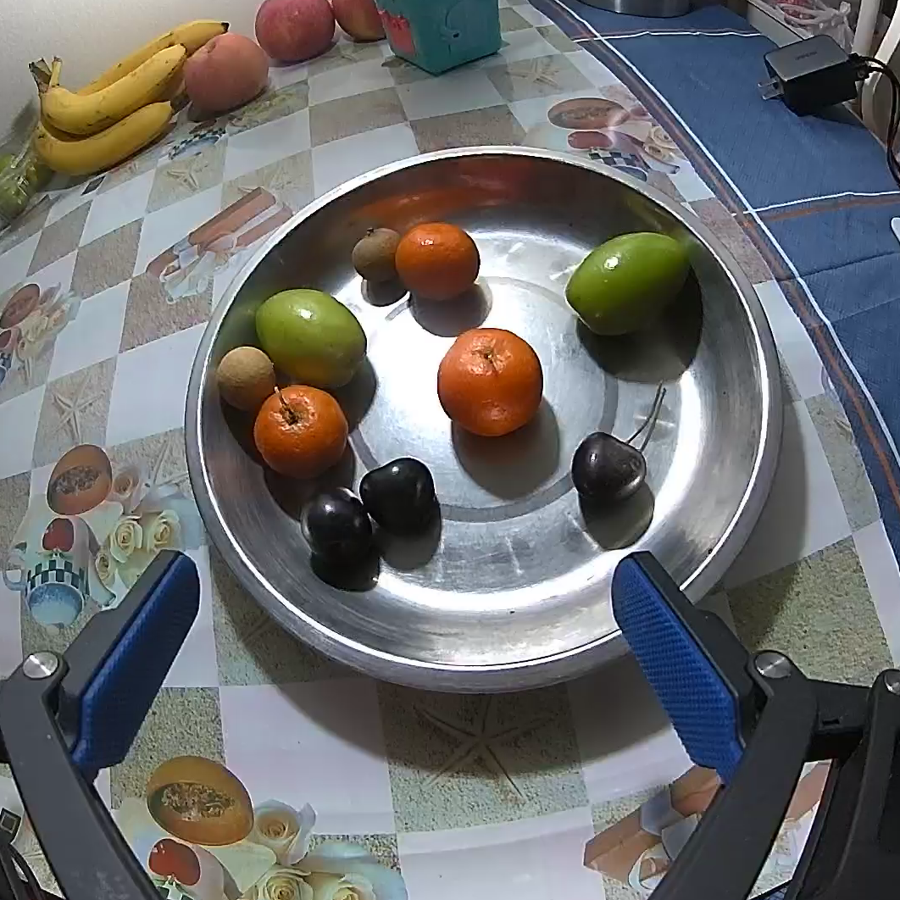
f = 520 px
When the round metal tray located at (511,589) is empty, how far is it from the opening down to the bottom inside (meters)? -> 0.032
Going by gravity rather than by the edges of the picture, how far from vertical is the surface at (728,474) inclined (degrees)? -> 28
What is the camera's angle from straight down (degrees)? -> 22
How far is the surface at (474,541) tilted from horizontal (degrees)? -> 2
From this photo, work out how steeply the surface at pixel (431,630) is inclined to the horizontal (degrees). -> 58
